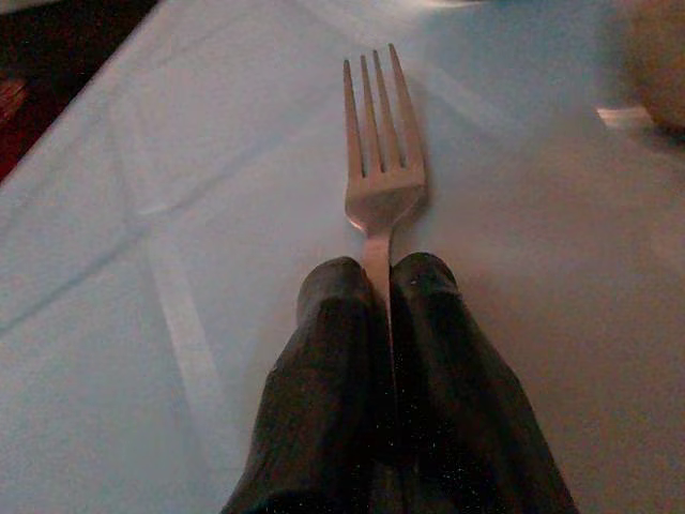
The point at [292, 214] and the point at [152, 407]: which is further from the camera?
[1] the point at [292, 214] [2] the point at [152, 407]
[1] the point at [292, 214]
The silver fork at [376, 160] and the point at [179, 497]: which is further from the camera?
[1] the silver fork at [376, 160] [2] the point at [179, 497]
[1] the silver fork at [376, 160]
The point at [289, 60] and the point at [354, 251]: which is further from the camera?
[1] the point at [354, 251] [2] the point at [289, 60]
[2] the point at [289, 60]
